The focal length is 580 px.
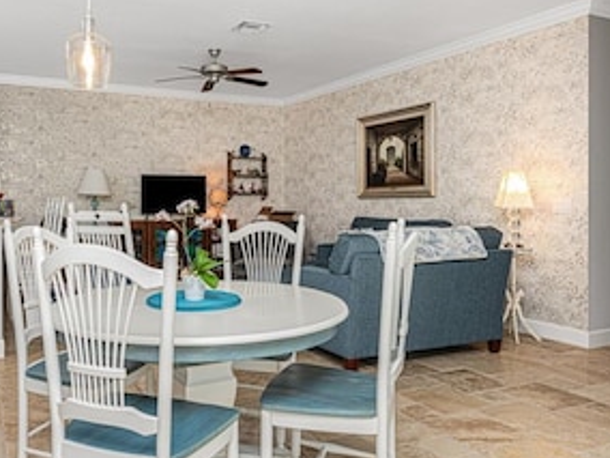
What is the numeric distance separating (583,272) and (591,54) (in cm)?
166

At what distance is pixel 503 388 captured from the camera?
148 inches

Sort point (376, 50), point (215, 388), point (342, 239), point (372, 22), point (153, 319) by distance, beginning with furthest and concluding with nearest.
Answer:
1. point (376, 50)
2. point (372, 22)
3. point (342, 239)
4. point (215, 388)
5. point (153, 319)

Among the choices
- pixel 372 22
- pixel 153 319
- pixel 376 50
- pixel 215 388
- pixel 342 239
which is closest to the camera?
pixel 153 319

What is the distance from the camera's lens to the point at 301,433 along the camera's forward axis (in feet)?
9.10

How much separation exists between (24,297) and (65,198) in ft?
14.6

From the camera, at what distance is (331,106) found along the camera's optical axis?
742cm

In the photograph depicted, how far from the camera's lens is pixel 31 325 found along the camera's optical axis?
8.68 ft

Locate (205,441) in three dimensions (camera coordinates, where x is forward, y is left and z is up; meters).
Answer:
(1.69, 0.30, -0.62)

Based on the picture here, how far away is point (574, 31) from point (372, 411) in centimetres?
399

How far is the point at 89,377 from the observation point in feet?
5.18

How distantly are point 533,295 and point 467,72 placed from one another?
6.92ft

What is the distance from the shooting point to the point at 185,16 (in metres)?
4.62

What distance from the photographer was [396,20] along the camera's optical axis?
5.00m

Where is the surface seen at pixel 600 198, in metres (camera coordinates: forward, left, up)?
(4.85, -2.23, 0.25)

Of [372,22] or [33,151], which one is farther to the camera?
[33,151]

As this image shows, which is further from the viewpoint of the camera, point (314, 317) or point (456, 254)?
point (456, 254)

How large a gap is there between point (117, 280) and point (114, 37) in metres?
4.04

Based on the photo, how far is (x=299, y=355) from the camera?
412cm

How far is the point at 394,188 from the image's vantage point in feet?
21.1

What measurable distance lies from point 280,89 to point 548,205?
12.8 ft

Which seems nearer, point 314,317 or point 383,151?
point 314,317

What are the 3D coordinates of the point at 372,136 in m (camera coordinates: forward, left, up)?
(6.73, -0.71, 1.06)
